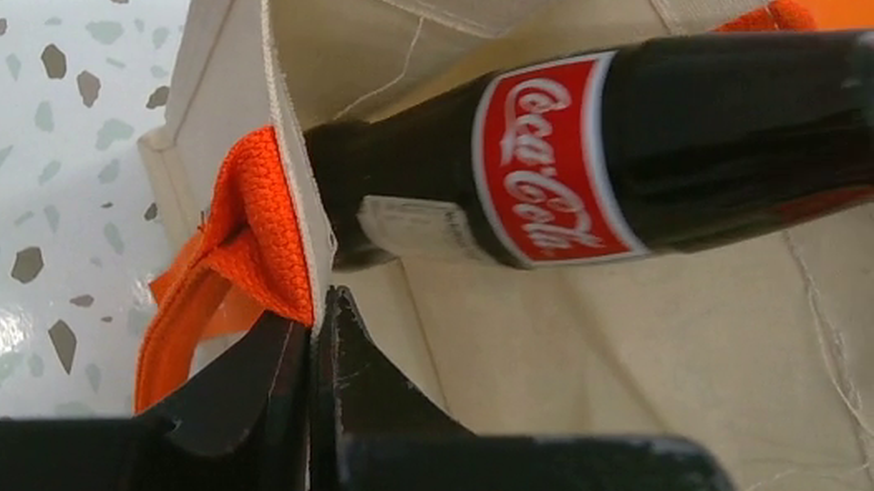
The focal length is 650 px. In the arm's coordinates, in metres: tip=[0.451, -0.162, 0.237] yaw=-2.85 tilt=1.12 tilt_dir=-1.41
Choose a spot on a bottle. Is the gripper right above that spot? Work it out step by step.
Bottle: pixel (702, 141)
Going straight down, the gripper lands at: (219, 334)
Error right in the picture ≈ 0.075 m
Error up in the picture ≈ 0.032 m
Picture right, in the arm's axes = (cos(yaw), sin(yaw)) = (cos(-2.85), sin(-2.85)) = (-0.958, -0.287)
Picture up, in the arm's axes = (-sin(yaw), cos(yaw)) = (0.287, -0.958)
Move = error right · picture right + error up · picture up = 0.075 · (-0.958, -0.287) + 0.032 · (0.287, -0.958) = (-0.063, -0.052) m
Goal = tip + move = (0.451, -0.162) + (-0.063, -0.052) = (0.388, -0.214) m
Distance to move = √((-0.063)² + (-0.052)²) = 0.082 m
Lined up (within 0.02 m)? 0.082 ≥ 0.02, so no
